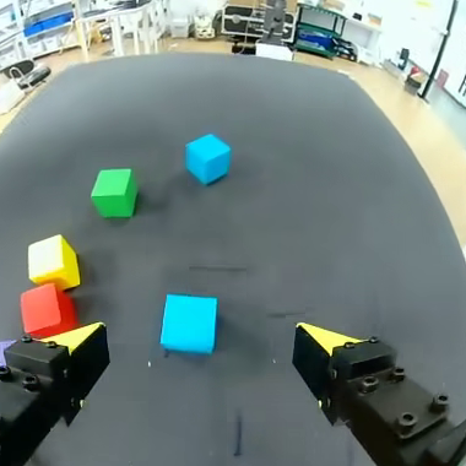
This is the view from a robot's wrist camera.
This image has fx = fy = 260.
Cropping slivers off the image's lower edge, which object is lost sooner, the green cube seen at (113, 195) or the red cube seen at (45, 305)? The red cube
Would a left-to-right scan of this photo reach the green cube seen at (113, 195) before the blue cube seen at (190, 315)? Yes
To separate the yellow cube seen at (50, 256) from the blue cube seen at (190, 315) by inserting the gripper between them, on which side of the blue cube seen at (190, 315) does it enter in the image, right or left? Left
Should the camera pan right to bring the red cube seen at (45, 305) to the centre of the shot? No
In normalised coordinates running from -1 at the left edge to +1 at the right edge, is the red cube seen at (45, 305)'s horizontal coordinate positive or negative? Negative
A scan reads the image's pixels row by row starting from the bottom. Which does it reach first, the blue cube seen at (190, 315) or the green cube seen at (113, 195)? The blue cube
